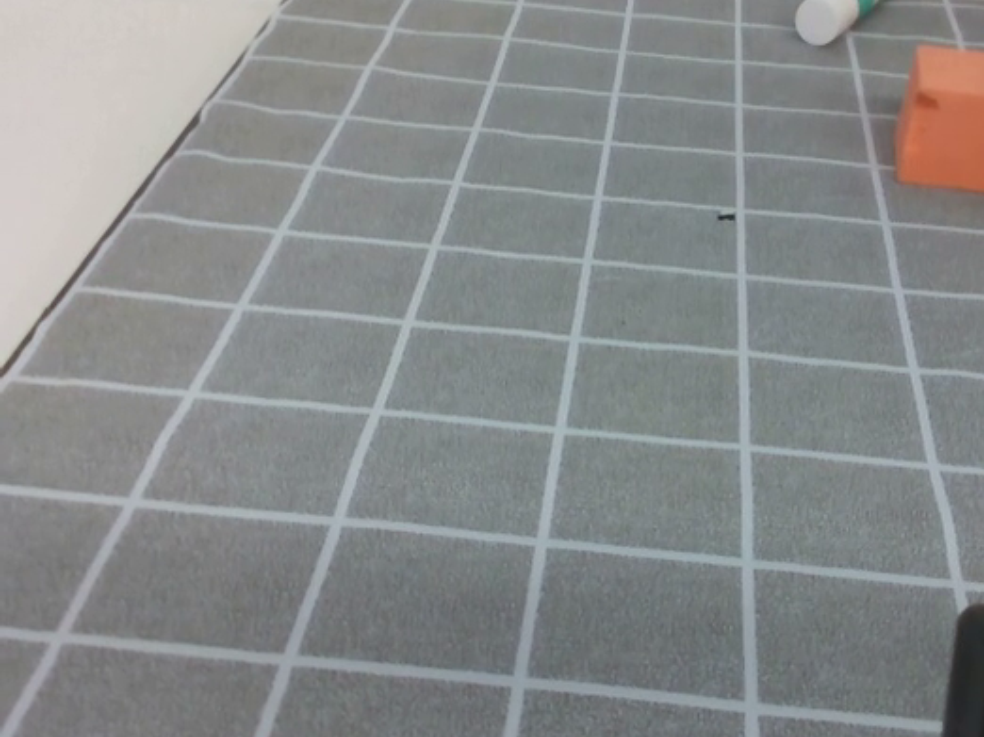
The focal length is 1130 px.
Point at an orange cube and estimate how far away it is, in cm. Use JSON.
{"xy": [962, 119], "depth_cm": 39.8}
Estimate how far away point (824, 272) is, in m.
0.37
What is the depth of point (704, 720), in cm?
24.1
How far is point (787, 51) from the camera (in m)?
0.50
